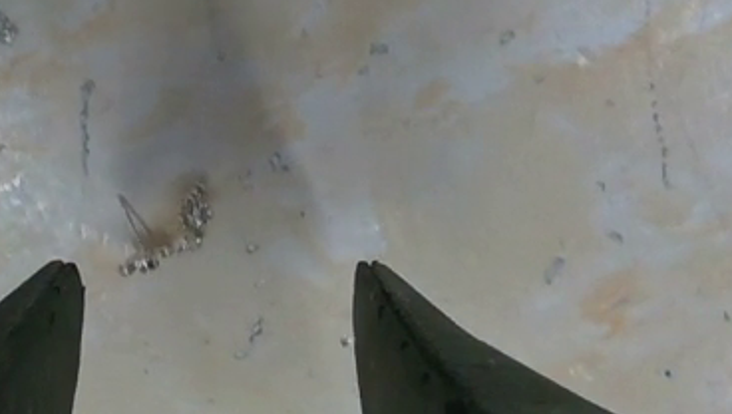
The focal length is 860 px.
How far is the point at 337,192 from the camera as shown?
166mm

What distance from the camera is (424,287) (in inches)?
7.00

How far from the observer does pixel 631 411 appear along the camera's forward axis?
7.73 inches

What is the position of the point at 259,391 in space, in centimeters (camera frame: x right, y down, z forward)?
(-2.4, 4.0, 18.6)

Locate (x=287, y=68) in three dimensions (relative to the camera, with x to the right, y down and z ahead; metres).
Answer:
(-0.015, -0.025, 0.154)

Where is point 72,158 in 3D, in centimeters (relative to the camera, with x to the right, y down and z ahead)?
(-5.6, -0.9, 15.8)

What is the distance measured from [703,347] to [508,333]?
4.0 cm

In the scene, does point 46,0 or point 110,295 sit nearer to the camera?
point 46,0

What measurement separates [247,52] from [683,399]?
0.388 feet

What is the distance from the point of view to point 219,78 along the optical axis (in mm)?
153

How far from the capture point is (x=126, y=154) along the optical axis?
0.520 feet

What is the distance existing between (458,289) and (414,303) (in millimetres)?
52

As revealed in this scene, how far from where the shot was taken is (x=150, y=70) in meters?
0.152

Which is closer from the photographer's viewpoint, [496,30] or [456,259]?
[496,30]

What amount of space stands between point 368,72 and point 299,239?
0.036 meters

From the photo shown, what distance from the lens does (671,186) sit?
0.172 metres

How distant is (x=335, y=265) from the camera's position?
174mm

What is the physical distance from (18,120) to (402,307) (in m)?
0.082

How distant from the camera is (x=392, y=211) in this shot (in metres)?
0.169

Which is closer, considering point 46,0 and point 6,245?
point 46,0
